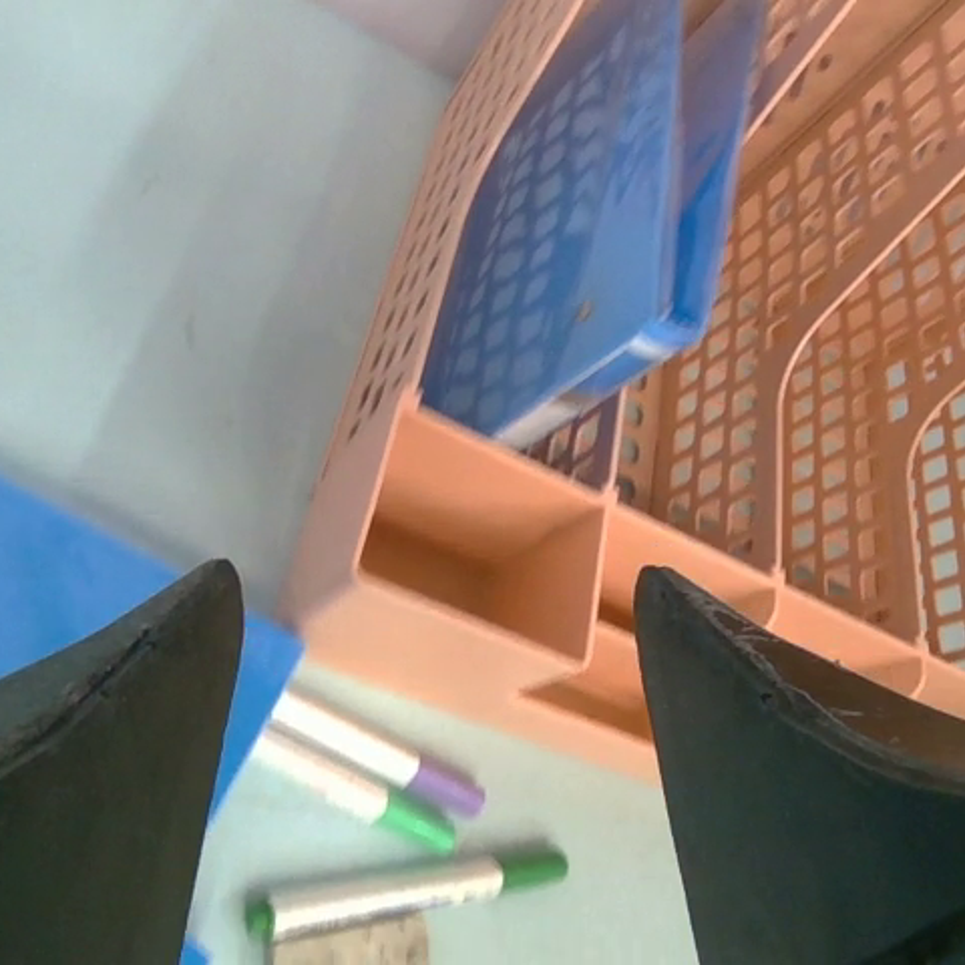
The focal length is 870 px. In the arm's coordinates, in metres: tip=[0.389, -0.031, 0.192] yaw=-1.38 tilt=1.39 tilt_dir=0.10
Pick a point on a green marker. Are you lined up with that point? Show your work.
Green marker: pixel (322, 905)
Spot straight below the gripper: (198, 760)
Gap right in the image: about 0.044 m
Gap up in the image: about -0.044 m
Image right, in the arm's axes = (cos(yaw), sin(yaw)) = (cos(-1.38), sin(-1.38)) = (0.190, -0.982)
Image up, in the arm's axes = (-sin(yaw), cos(yaw)) = (0.982, 0.190)
Move = gap right * image right + gap up * image up = 0.044 * (0.190, -0.982) + (-0.044) * (0.982, 0.190) = (-0.035, -0.052) m
Goal = tip + move = (0.389, -0.031) + (-0.035, -0.052) = (0.354, -0.083) m
Distance to move = sqrt((-0.035)^2 + (-0.052)^2) = 0.063 m
Lined up (within 0.02 m)? 0.063 >= 0.02, so no
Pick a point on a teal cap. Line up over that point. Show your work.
Teal cap: pixel (411, 819)
Spot straight below the gripper: (198, 760)
Gap right in the image: about 0.076 m
Gap up in the image: about -0.016 m
Image right, in the arm's axes = (cos(yaw), sin(yaw)) = (cos(-1.38), sin(-1.38)) = (0.190, -0.982)
Image up, in the arm's axes = (-sin(yaw), cos(yaw)) = (0.982, 0.190)
Move = gap right * image right + gap up * image up = 0.076 * (0.190, -0.982) + (-0.016) * (0.982, 0.190) = (-0.001, -0.078) m
Goal = tip + move = (0.389, -0.031) + (-0.001, -0.078) = (0.388, -0.109) m
Distance to move = sqrt((-0.001)^2 + (-0.078)^2) = 0.078 m
Lined up before the move (within 0.02 m)? 0.078 >= 0.02, so no
